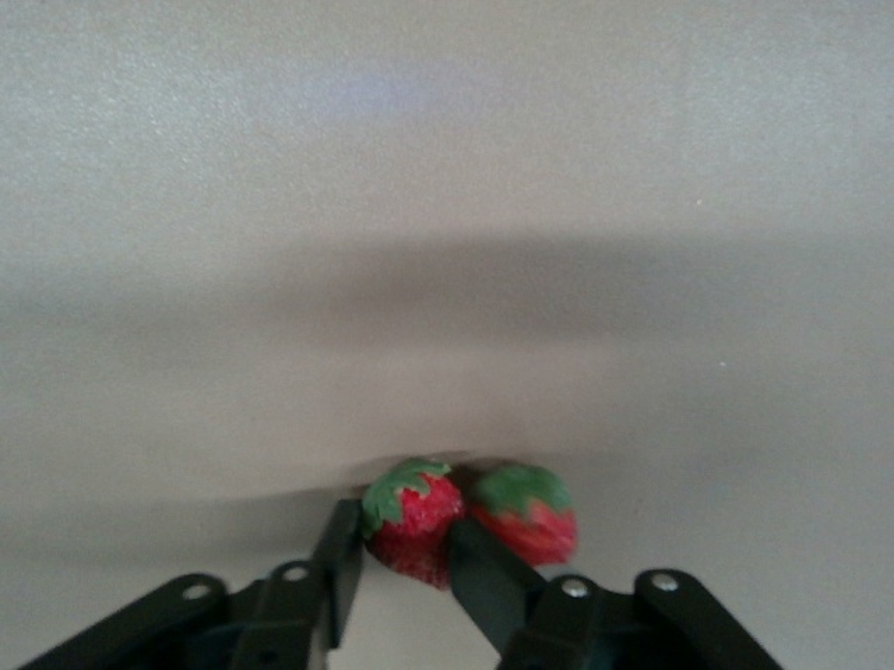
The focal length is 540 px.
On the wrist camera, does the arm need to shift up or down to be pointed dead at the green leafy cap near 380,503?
up

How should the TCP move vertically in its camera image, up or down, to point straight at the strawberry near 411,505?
up

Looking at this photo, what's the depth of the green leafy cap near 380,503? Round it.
6 inches

